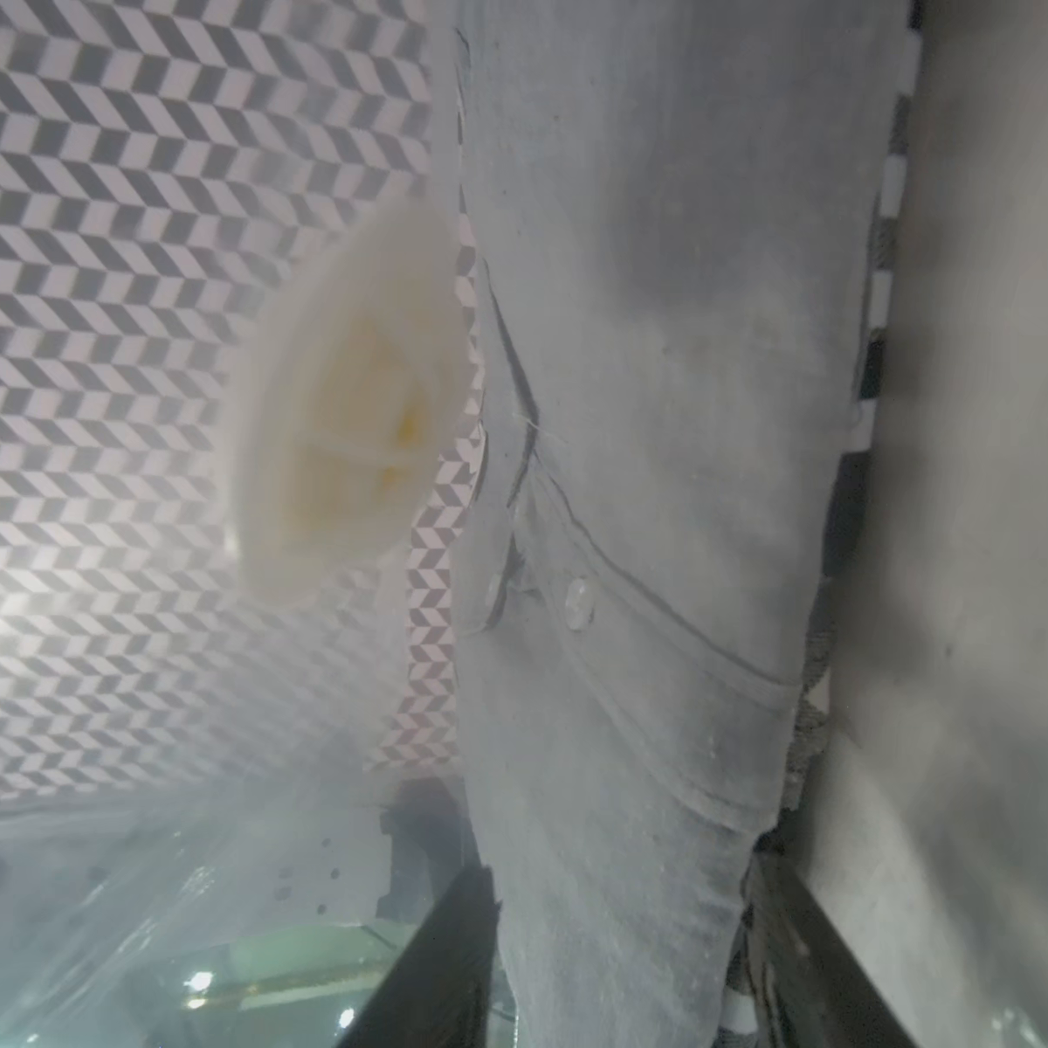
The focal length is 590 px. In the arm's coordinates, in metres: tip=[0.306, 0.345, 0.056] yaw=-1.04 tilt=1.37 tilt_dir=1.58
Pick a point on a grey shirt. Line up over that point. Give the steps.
Grey shirt: at (658, 362)
Where the gripper would land: (828, 845)
Error right in the picture ≈ -0.001 m
Error up in the picture ≈ 0.079 m
Picture right, in the arm's axes = (cos(yaw), sin(yaw)) = (cos(-1.04), sin(-1.04)) = (0.506, -0.862)
Picture up, in the arm's axes = (-sin(yaw), cos(yaw)) = (0.862, 0.506)
Move = error right × picture right + error up × picture up = -0.001 × (0.506, -0.862) + 0.079 × (0.862, 0.506) = (0.068, 0.041) m
Goal = tip + move = (0.306, 0.345) + (0.068, 0.041) = (0.374, 0.386) m
Distance to move = √(0.068² + 0.041²) = 0.079 m
Already lined up (within 0.02 m)? 0.079 ≥ 0.02, so no
